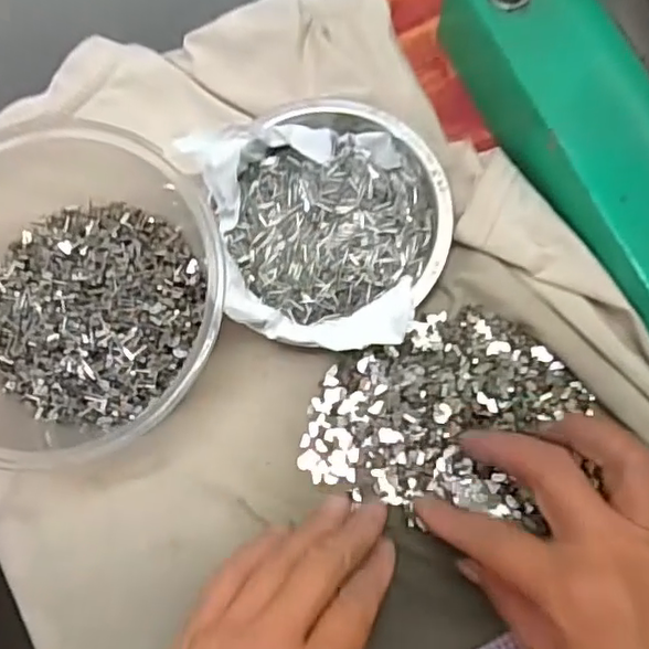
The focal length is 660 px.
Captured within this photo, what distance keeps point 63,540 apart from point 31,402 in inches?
2.69

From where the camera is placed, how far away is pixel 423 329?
1.059 ft

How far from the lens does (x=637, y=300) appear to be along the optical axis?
29.2 cm

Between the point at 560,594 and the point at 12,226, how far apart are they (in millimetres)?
288

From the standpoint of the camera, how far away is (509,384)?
306 mm

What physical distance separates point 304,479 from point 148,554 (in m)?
0.081

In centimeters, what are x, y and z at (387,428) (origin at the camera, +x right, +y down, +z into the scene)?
(3.0, 4.9, 31.1)

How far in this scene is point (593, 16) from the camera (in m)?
0.301

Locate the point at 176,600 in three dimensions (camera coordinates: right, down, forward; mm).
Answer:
(-69, 128, 304)

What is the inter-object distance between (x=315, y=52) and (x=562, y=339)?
19.8 centimetres

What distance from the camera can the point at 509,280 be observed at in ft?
1.046

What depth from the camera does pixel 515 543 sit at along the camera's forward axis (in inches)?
9.95

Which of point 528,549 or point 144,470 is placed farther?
point 144,470

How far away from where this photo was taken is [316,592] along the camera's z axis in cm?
25.5

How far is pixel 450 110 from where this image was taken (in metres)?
0.365

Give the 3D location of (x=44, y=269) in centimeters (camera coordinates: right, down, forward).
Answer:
(-13.0, -2.5, 30.8)

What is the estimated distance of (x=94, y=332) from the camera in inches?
11.86

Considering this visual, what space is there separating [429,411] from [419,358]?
0.026 m

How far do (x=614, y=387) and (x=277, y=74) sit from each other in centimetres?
23.3
